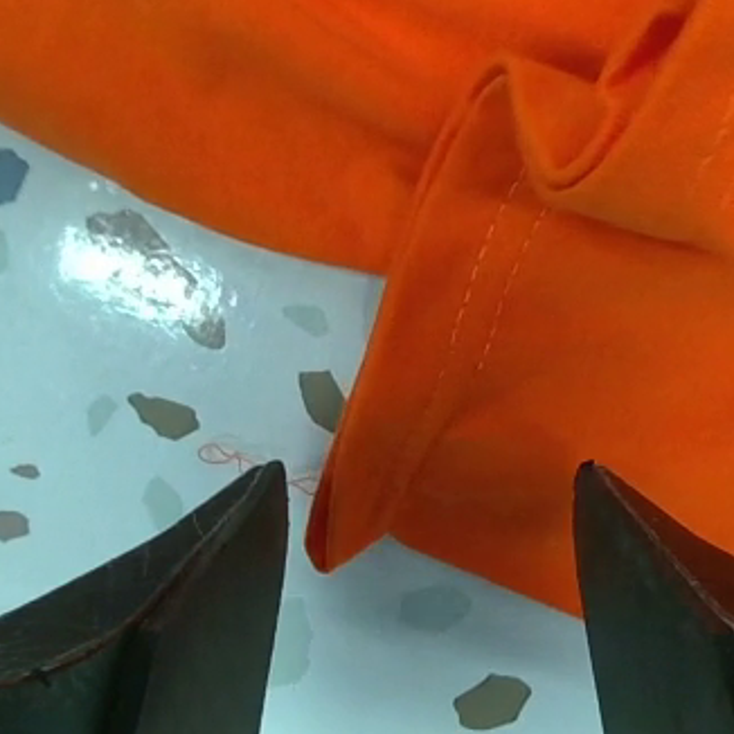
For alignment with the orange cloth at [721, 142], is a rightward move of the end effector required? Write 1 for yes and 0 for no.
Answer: 1
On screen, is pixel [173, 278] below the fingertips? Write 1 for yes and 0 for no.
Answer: 0
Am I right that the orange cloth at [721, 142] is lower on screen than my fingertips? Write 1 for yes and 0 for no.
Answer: 0
